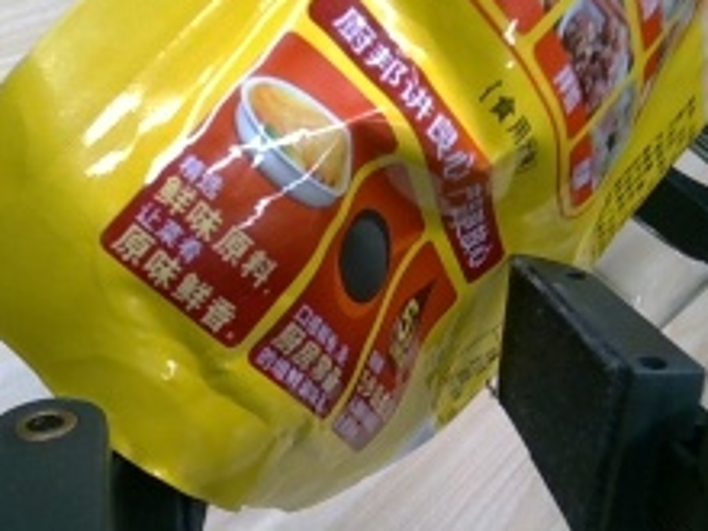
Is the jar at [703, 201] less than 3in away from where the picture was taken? no
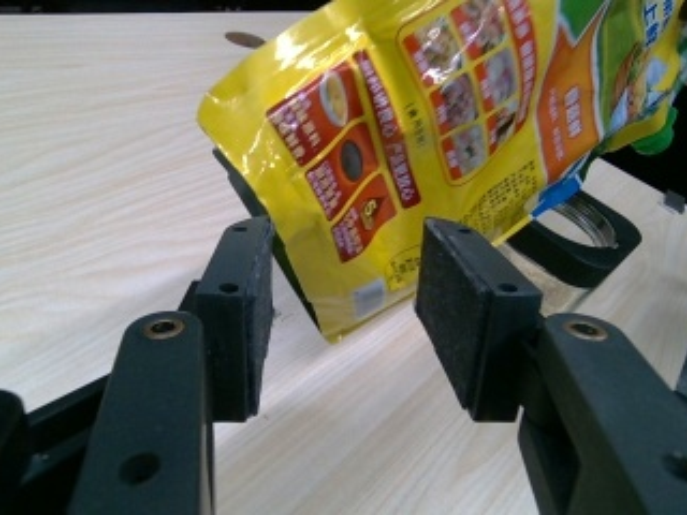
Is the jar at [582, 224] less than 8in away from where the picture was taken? no
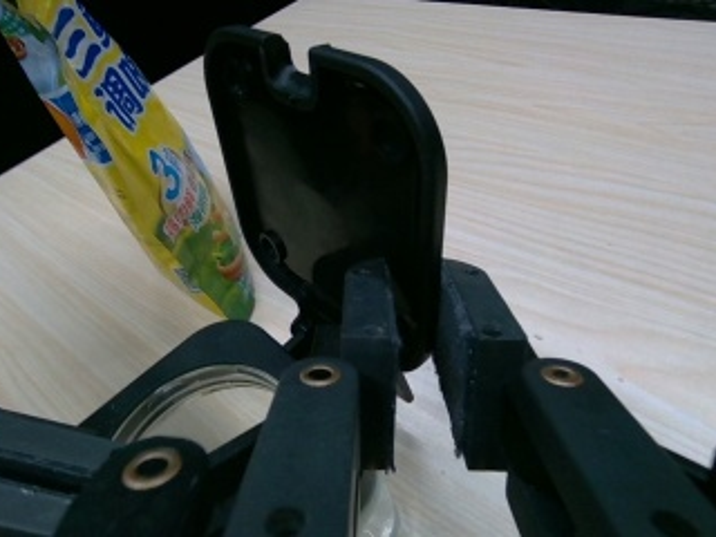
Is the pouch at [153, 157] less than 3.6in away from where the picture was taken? no
